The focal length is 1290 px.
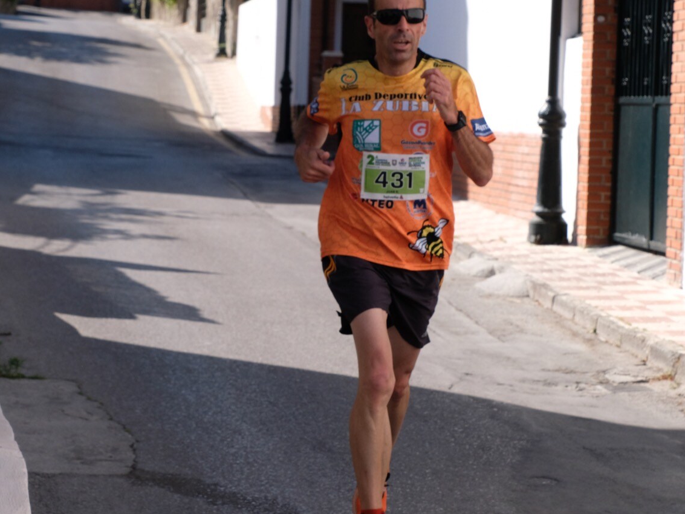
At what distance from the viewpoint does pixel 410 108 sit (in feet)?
14.8

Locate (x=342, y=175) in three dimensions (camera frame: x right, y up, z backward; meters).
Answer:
(0.00, 0.29, -4.64)

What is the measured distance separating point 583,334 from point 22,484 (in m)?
6.31

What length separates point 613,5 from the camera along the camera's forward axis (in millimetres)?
13006

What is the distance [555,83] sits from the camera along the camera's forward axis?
1324 cm

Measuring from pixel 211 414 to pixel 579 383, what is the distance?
2465mm

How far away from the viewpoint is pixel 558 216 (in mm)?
13428

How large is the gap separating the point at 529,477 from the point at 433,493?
1.78ft

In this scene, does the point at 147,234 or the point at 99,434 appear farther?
the point at 147,234

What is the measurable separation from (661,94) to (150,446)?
744 cm

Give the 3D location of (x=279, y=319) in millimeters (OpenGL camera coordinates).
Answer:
(-460, -453, -9363)

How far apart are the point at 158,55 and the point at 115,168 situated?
67.4ft

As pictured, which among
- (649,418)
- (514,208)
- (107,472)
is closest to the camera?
(107,472)

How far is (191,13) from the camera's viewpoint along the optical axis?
49209 mm

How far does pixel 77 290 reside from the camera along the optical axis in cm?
1002

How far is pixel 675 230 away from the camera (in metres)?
10.8

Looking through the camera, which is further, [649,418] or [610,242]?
[610,242]

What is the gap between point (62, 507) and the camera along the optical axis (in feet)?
16.8

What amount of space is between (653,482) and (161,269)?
6.23 meters

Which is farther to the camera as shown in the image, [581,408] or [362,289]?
[581,408]

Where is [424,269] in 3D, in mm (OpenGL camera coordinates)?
(292, -44, -4581)

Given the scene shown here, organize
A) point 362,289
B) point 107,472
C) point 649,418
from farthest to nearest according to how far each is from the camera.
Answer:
point 649,418 → point 107,472 → point 362,289

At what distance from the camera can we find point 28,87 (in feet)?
101
